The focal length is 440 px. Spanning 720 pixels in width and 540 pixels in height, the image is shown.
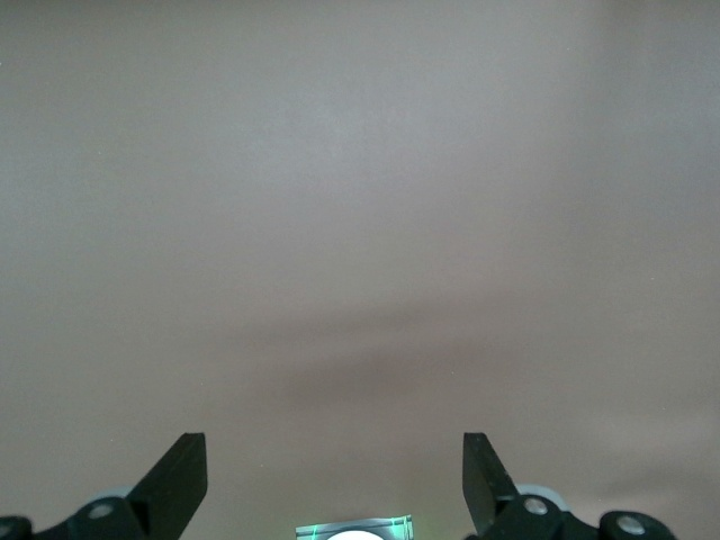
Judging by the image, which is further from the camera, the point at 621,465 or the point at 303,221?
the point at 621,465

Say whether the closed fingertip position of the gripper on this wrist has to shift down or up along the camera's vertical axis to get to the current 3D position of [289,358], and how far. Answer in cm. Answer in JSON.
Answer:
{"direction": "down", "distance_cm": 6.8}

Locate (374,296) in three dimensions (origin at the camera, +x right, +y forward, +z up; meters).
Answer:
(0.016, 0.669, -0.033)

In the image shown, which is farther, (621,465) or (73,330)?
(621,465)

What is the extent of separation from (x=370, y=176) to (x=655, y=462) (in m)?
0.677

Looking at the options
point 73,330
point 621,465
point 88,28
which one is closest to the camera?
point 88,28

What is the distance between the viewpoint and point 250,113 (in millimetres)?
619

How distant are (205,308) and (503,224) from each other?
0.471 metres

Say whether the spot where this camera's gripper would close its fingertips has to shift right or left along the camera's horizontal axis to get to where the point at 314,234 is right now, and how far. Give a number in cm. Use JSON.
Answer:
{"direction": "left", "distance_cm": 6.3}

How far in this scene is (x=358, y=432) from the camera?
0.707 metres

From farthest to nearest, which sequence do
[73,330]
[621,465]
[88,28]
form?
[621,465]
[73,330]
[88,28]

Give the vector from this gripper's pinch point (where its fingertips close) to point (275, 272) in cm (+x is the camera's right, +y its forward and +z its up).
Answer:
(-12.3, 49.5, 6.5)

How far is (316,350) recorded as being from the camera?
2.235 ft

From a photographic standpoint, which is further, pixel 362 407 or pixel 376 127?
pixel 362 407

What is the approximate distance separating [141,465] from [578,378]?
72.6 cm

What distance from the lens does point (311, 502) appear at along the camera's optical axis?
72.6 centimetres

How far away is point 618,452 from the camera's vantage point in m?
0.727

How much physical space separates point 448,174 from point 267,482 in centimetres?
57.2

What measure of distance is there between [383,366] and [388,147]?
1.093ft

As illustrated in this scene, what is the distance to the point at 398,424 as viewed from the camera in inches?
27.83

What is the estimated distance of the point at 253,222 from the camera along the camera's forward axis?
64.5 cm

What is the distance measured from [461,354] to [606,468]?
32.9cm

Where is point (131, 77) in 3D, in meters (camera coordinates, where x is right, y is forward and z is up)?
(-0.326, 0.606, 0.278)

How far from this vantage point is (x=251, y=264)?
656mm

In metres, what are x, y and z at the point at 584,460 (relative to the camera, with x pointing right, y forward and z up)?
(0.372, 0.728, -0.313)

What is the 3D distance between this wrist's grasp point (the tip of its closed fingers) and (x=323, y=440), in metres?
0.584

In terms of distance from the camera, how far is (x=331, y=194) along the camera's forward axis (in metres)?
0.642
